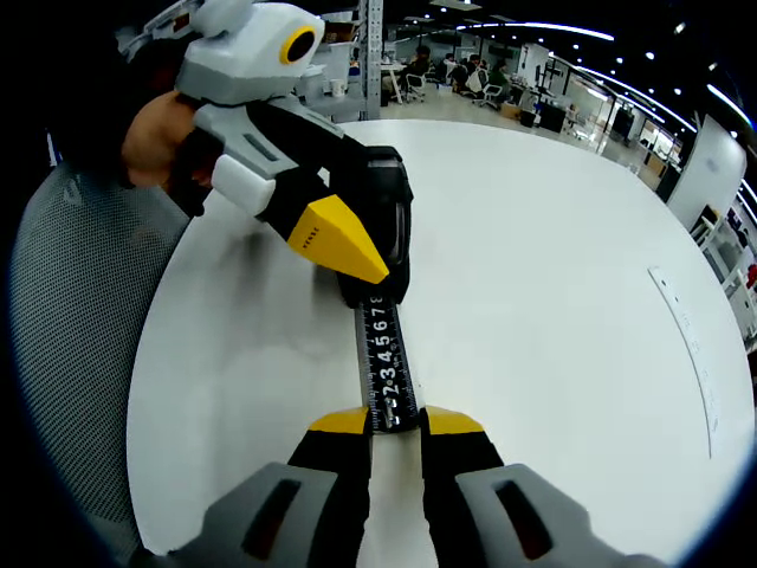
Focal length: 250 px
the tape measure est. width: 2.4cm
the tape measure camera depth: 12.3cm
